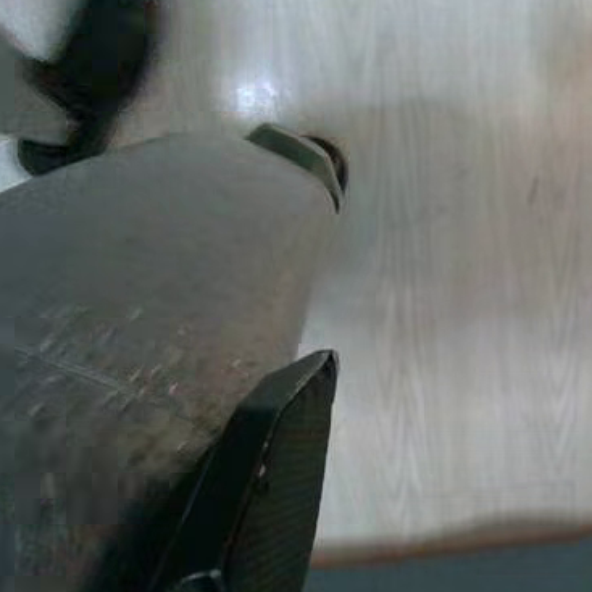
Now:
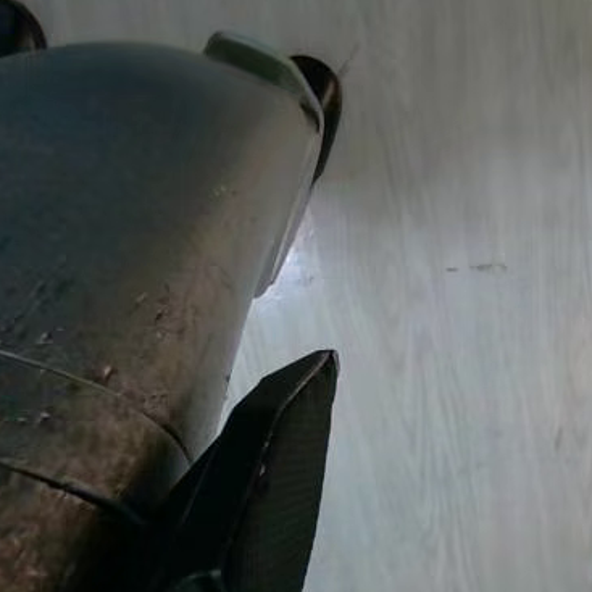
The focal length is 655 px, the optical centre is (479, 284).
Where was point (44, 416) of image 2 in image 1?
on the gripper
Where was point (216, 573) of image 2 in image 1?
on the gripper
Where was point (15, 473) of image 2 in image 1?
on the gripper
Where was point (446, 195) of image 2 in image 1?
out of view
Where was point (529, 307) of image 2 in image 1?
[529, 19]
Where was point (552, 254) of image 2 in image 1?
out of view
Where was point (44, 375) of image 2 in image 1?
on the gripper
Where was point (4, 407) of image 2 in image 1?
on the gripper
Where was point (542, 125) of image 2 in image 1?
out of view
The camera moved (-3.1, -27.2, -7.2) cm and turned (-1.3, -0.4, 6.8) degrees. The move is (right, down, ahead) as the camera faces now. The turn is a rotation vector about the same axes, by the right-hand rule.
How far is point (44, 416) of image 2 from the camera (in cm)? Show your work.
In image 1: it moves with the camera, so can't triangulate
Estimated depth ~ 7.7 cm
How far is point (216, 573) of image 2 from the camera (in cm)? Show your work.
In image 1: it moves with the camera, so can't triangulate
Estimated depth ~ 6.2 cm
